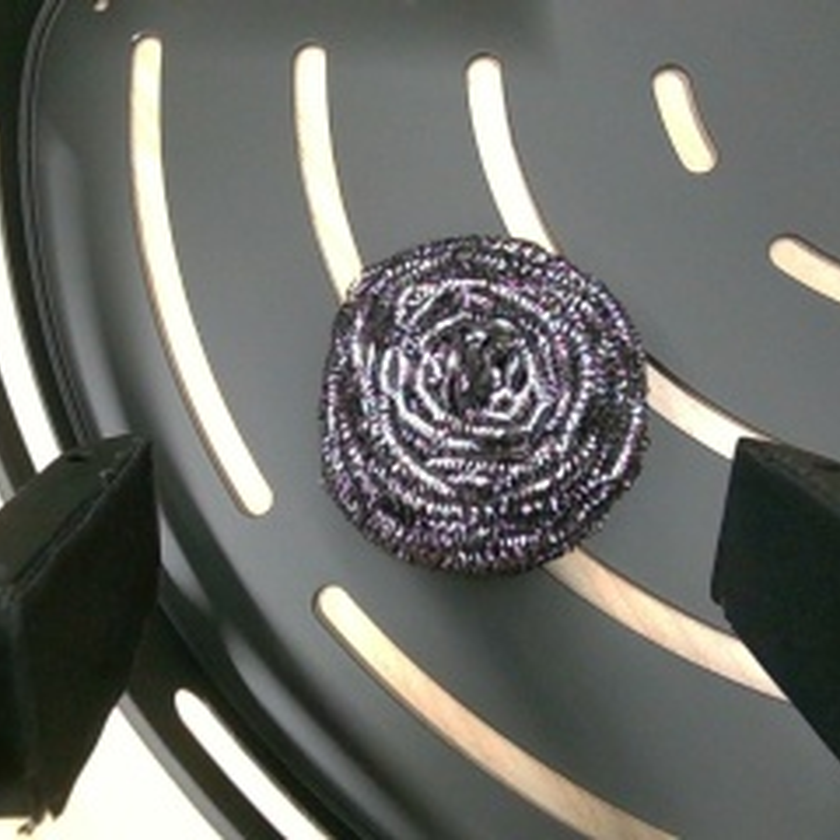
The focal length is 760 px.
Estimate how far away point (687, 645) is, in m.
0.150
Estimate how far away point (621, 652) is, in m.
0.151
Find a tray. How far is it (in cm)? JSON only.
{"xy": [831, 120], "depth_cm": 15.8}
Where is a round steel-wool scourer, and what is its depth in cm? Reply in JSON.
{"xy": [484, 400], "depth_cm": 12.2}
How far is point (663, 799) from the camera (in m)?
0.147
